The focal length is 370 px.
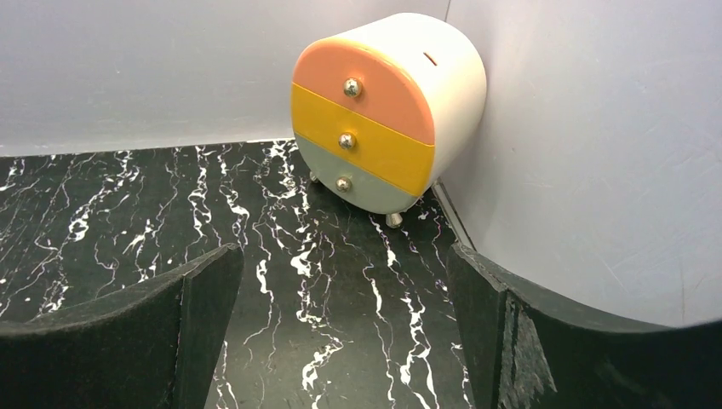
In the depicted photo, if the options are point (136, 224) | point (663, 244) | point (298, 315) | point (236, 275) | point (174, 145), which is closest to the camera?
point (236, 275)

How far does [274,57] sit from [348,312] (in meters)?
0.43

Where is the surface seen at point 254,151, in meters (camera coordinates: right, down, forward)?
(-0.192, -0.103, 0.665)

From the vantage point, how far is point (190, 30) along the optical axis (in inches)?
21.82

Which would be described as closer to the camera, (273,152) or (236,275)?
(236,275)

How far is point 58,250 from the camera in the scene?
48.3 centimetres

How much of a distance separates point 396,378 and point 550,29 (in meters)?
0.42

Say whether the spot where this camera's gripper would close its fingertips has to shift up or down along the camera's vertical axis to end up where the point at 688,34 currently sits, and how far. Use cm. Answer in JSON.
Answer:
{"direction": "up", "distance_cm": 14.6}

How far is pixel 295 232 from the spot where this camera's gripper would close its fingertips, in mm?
402

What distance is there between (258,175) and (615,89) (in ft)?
1.64

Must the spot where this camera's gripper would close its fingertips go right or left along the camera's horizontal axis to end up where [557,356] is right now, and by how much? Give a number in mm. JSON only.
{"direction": "right", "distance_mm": 44}

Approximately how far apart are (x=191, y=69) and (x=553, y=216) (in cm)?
57.3

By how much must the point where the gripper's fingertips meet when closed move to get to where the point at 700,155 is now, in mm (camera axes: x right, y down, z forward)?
(258, -57, 121)

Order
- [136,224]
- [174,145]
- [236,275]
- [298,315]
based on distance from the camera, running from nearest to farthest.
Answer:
[236,275] < [298,315] < [136,224] < [174,145]

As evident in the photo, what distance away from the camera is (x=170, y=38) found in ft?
1.82

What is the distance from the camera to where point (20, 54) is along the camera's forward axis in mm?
529

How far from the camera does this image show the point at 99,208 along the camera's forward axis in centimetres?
54.1

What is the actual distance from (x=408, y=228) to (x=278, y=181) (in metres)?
0.23

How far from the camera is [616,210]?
13.42 inches

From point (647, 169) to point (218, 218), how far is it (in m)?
0.52

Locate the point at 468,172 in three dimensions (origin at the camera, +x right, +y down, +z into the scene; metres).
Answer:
(0.171, -0.057, 0.591)

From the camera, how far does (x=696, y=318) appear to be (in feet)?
0.93

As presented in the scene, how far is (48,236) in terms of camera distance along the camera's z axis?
0.50m

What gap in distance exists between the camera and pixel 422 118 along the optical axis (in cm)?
40.7

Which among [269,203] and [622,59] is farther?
[269,203]

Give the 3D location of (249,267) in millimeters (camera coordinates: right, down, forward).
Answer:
(-149, 79, 492)

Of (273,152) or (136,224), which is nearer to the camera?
(136,224)
